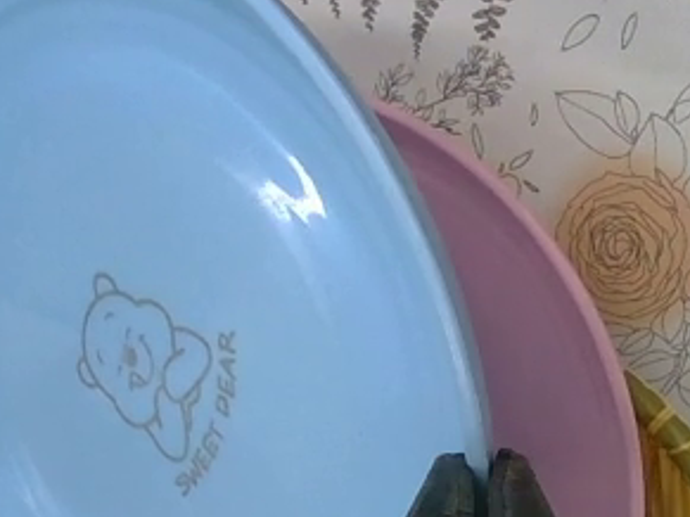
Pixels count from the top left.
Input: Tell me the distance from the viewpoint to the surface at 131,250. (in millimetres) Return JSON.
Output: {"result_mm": 204}
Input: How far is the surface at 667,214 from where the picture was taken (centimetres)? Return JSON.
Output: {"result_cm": 23}
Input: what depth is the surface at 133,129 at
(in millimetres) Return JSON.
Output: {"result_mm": 193}
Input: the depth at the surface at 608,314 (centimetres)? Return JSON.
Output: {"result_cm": 25}
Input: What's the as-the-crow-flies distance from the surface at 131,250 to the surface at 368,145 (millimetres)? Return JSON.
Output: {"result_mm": 84}
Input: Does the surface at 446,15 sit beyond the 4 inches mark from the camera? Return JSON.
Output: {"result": true}
